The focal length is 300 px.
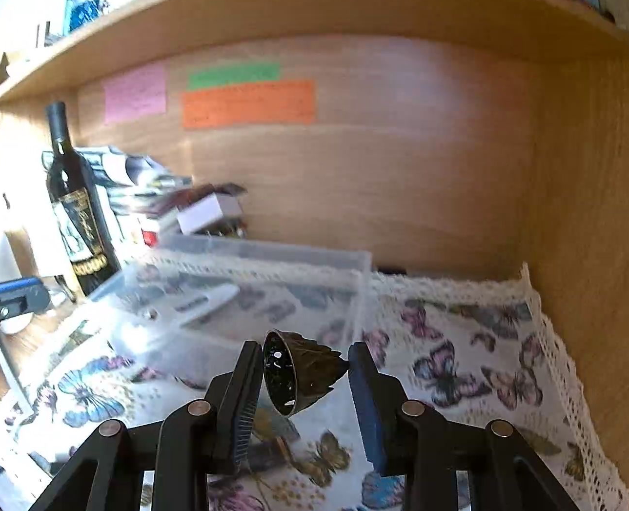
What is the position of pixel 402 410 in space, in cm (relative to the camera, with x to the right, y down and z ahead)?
(2.5, 4.2, 7.3)

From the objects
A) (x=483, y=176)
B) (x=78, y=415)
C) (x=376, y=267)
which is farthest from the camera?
(x=376, y=267)

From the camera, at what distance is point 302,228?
1.489 feet

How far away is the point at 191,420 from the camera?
0.216 ft

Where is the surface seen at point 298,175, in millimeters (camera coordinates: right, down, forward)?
(-22, -114, 418)

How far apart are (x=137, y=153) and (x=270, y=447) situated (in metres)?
0.494

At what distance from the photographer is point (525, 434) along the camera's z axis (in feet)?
0.591

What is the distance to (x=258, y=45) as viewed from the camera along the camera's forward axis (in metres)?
0.334

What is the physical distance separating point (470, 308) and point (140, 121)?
1.874 feet

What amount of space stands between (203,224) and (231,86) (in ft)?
0.664

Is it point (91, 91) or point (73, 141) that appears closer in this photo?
point (91, 91)

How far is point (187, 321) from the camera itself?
29.3cm

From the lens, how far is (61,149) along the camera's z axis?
0.879 feet

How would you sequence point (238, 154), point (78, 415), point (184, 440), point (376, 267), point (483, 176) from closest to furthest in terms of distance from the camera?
1. point (184, 440)
2. point (78, 415)
3. point (483, 176)
4. point (238, 154)
5. point (376, 267)

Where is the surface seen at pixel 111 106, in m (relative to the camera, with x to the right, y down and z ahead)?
(-0.355, -0.276, 0.399)

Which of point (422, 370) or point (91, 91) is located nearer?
point (422, 370)

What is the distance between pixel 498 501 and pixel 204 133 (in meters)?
0.487

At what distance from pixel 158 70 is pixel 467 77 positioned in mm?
446

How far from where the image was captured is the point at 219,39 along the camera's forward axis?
319 mm

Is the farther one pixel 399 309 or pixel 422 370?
pixel 399 309

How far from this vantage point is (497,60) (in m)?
0.279

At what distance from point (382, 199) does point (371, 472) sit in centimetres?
33.8

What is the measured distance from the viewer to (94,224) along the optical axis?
322 mm
